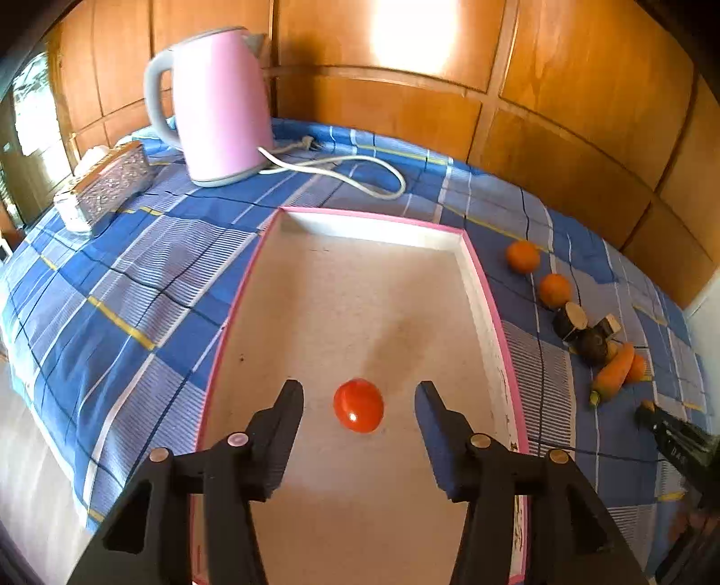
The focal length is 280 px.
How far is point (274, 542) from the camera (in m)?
0.112
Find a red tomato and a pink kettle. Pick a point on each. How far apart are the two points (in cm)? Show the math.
Red tomato: at (358, 405), depth ≈ 14.6 cm
Pink kettle: at (231, 132), depth ≈ 28.8 cm
Offset in the image plane ≈ 34.2 cm
Depth offset = 28.8 − 14.6 = 14.2 cm
Straight-line distance = √(offset in the image plane² + depth offset²) = √(34.2² + 14.2²) = 37.0 cm
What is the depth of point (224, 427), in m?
0.147
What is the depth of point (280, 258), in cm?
23.8
